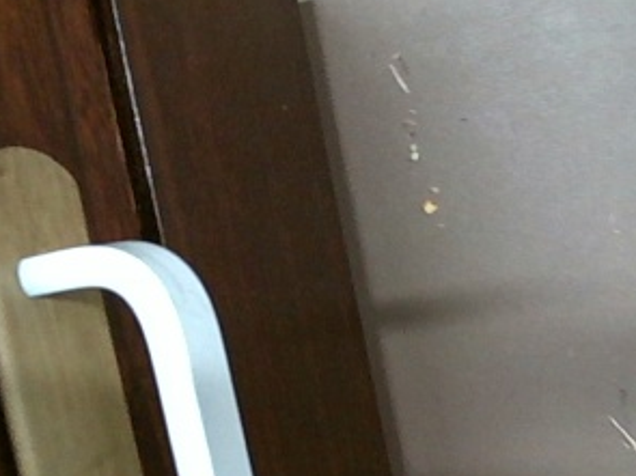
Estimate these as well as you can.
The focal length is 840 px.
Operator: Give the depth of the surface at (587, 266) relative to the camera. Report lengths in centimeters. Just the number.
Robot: 26.1
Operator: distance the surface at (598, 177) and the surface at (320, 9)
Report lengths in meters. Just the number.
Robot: 0.111
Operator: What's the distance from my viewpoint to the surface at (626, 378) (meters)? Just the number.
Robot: 0.260
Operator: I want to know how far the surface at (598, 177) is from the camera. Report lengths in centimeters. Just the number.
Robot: 25.7
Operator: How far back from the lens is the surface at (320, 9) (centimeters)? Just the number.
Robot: 29.2
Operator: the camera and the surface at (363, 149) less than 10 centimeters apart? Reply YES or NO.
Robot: NO
